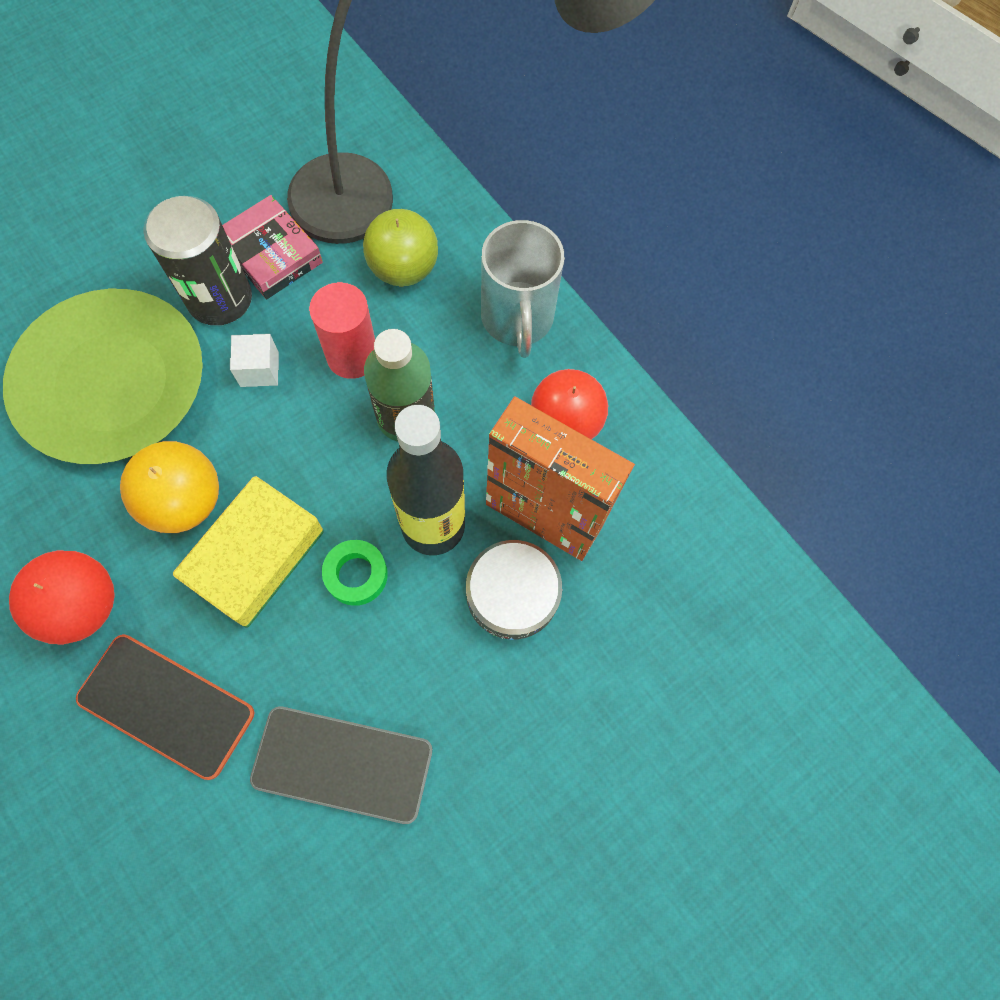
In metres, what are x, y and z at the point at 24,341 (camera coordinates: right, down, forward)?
(-0.460, -0.153, 0.799)

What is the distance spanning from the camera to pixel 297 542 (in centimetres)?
72.4

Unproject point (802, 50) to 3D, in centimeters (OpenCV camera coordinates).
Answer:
(64.7, -96.1, 176.3)

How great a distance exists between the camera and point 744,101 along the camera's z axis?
5.624 ft

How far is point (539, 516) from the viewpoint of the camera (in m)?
0.721

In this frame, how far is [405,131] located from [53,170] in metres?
0.380

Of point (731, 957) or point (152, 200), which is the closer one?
point (731, 957)

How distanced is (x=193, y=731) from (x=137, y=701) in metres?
0.056

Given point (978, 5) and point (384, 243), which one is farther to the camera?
point (978, 5)

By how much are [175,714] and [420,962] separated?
11.29 inches

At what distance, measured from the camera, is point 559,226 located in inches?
63.08

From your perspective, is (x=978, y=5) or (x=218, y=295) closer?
(x=218, y=295)

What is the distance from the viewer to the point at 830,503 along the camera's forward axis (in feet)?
4.717

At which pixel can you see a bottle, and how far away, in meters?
[397, 378], 0.693 meters

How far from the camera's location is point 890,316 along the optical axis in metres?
1.561

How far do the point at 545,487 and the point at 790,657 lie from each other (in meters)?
0.288

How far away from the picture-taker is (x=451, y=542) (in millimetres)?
744

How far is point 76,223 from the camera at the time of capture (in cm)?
86.5
